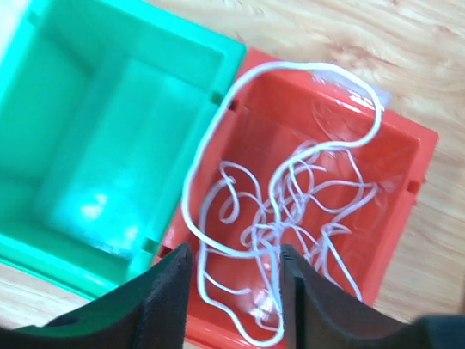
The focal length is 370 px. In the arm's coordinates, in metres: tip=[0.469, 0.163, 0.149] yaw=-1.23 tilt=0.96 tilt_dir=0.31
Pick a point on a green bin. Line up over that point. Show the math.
Green bin: at (61, 186)
Where the gripper would land: (236, 246)
Offset right in the image ≈ -0.130 m
Offset up in the image ≈ 0.043 m
Image right, in the arm's axes = (cos(yaw), sin(yaw)) = (cos(-1.23), sin(-1.23)) = (0.334, -0.942)
Image up, in the arm's axes = (-sin(yaw), cos(yaw)) = (0.942, 0.334)
Move = offset right · image right + offset up · image up = -0.130 · (0.334, -0.942) + 0.043 · (0.942, 0.334) = (-0.003, 0.137) m
Target = tip + move = (0.469, 0.163) + (-0.003, 0.137) = (0.466, 0.300) m
Length of the move = √((-0.003)² + 0.137²) = 0.137 m
Lined up before moving (within 0.02 m)? 0.137 ≥ 0.02, so no
